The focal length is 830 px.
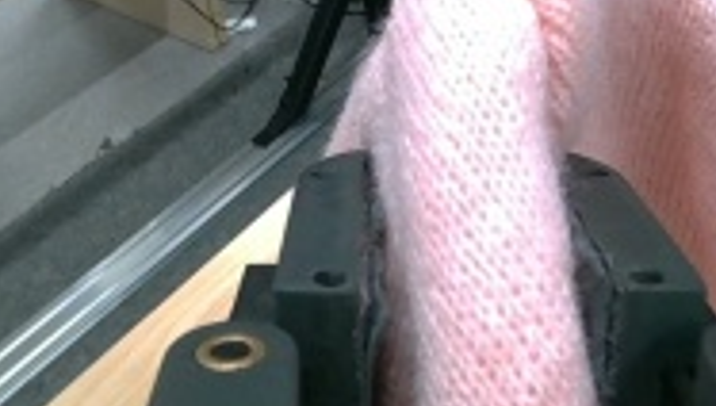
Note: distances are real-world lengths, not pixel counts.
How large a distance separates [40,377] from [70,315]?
10.4 cm

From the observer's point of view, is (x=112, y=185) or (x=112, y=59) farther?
(x=112, y=59)

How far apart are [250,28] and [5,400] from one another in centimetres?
90.1

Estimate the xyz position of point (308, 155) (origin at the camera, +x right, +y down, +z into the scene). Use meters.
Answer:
(-0.085, -0.083, 1.437)

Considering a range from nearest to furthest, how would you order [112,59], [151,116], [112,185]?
[112,185], [151,116], [112,59]

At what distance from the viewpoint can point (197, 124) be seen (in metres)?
1.528

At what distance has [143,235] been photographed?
4.399ft

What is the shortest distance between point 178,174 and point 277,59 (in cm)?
34.6

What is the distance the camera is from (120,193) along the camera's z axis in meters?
1.416

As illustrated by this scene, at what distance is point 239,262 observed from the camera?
1.606 feet

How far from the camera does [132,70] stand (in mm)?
1677

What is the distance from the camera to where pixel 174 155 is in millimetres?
1477

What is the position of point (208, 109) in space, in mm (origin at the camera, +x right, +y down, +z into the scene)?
(-278, -176, 1554)

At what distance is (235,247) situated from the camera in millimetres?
498

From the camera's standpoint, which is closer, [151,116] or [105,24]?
[151,116]

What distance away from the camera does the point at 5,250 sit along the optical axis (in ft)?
4.442

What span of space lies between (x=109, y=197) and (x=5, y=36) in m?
0.651
